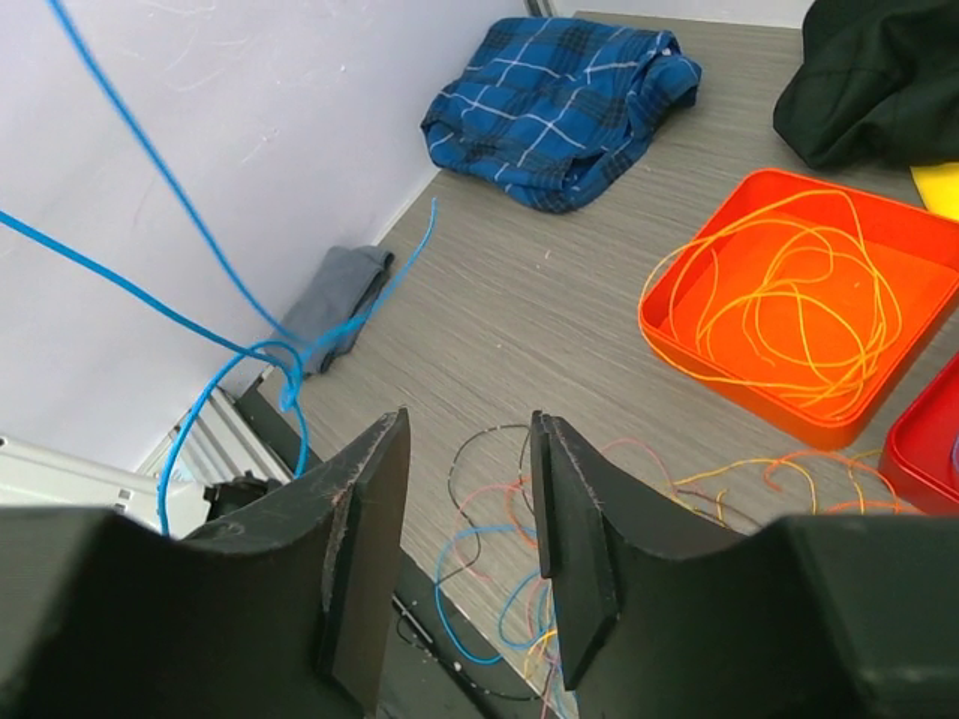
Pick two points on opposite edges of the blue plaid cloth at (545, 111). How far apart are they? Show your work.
True size ≈ 25.2 cm
Edge pixels: (481, 176), (629, 28)
Apparent size = √((629 − 481)² + (176 − 28)²) = 209 px
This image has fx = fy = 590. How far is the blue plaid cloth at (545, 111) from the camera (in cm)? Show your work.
Distance from the camera = focal length × true size / apparent size = 590 × 25.2 / 209 = 71.1 cm
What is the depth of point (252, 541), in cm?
6.6
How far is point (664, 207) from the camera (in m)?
0.608
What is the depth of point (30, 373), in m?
0.647
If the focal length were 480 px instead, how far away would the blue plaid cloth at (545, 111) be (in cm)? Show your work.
Distance from the camera = focal length × true size / apparent size = 480 × 25.2 / 209 = 57.9 cm
